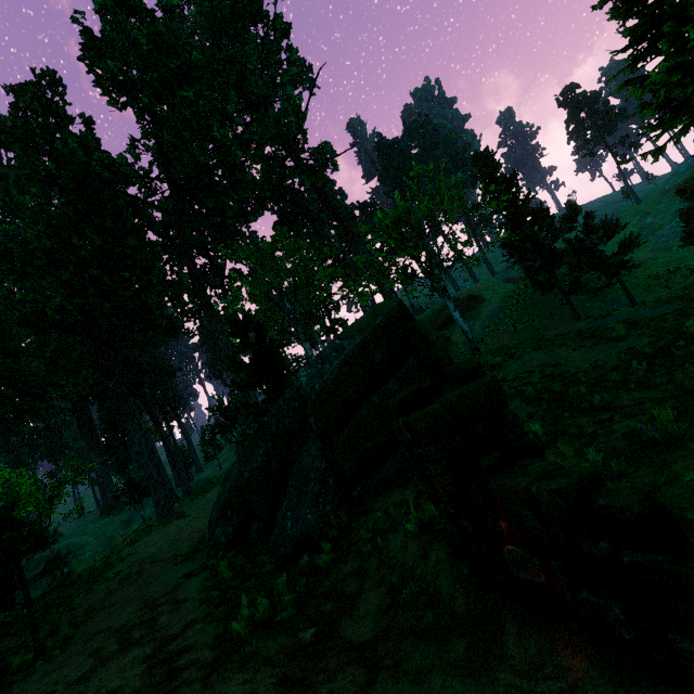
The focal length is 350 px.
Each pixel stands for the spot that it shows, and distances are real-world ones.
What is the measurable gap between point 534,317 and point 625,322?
17.3m

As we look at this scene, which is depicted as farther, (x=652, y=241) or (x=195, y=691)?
(x=652, y=241)

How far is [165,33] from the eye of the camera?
2653 centimetres

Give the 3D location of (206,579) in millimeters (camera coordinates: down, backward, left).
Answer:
(5072, -7566, 3062)

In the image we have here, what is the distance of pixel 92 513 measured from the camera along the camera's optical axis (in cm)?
6512

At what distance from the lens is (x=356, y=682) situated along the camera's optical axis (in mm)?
3875

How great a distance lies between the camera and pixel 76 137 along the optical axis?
2859 cm

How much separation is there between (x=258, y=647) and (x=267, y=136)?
31137 millimetres

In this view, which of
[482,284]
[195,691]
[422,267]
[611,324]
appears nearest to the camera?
[195,691]

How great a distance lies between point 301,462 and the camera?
843 cm

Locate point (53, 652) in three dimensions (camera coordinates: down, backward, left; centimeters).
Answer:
(679, -771, 652)

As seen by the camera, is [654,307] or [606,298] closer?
[654,307]

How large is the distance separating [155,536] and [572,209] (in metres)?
31.6

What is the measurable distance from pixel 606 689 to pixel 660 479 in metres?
2.99

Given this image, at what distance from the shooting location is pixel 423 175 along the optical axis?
54500 millimetres

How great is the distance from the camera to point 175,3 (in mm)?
38781

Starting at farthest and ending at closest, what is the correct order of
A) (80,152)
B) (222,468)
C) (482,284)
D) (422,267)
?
(482,284), (222,468), (80,152), (422,267)

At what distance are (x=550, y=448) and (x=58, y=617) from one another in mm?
14369

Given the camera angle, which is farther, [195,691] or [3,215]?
[3,215]

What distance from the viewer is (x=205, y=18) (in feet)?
92.4

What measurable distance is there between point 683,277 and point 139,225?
138 ft

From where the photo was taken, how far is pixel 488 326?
106ft

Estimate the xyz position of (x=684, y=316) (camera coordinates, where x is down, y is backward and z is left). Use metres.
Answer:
(-1.07, -11.98, -11.66)
